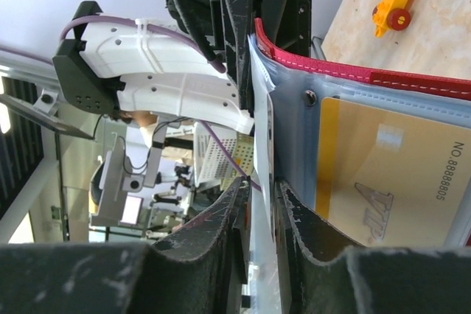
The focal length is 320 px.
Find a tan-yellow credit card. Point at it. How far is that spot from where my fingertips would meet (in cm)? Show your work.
Where the fingertips would meet: pixel (260, 183), depth ≈ 14.9 cm
Tan-yellow credit card: pixel (398, 158), depth ≈ 13.2 cm
Ahead = object depth - fingertip depth = 13.2 - 14.9 = -1.7 cm
Right of the fingertips ≈ 5.8 cm
Down from the fingertips ≈ -1.2 cm
Total distance = √(ahead² + right² + down²) = √((-1.7)² + 5.8² + (-1.2)²) = 6.2 cm
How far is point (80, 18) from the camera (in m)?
0.38
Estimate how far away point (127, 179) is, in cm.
83.2
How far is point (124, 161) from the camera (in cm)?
81.4
